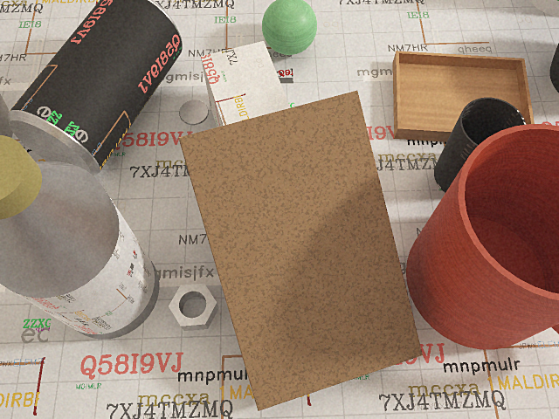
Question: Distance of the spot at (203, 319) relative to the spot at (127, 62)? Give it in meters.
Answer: 0.17

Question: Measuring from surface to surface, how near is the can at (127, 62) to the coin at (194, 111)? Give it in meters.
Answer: 0.02

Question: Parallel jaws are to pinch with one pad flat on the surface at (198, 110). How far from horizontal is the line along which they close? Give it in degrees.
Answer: 90

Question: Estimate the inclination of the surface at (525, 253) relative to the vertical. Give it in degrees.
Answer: 90

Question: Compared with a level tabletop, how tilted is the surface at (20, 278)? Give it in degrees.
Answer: 60

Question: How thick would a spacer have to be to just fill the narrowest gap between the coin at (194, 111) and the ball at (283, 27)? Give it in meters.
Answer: 0.07

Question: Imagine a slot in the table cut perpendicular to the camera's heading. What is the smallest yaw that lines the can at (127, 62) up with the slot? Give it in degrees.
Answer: 65

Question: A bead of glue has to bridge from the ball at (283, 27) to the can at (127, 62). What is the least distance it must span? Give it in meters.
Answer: 0.06

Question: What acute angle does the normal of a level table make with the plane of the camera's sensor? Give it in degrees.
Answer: 65

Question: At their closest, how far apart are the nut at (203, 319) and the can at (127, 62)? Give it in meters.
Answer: 0.10

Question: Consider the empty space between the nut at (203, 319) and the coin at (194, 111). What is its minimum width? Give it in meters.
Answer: 0.13

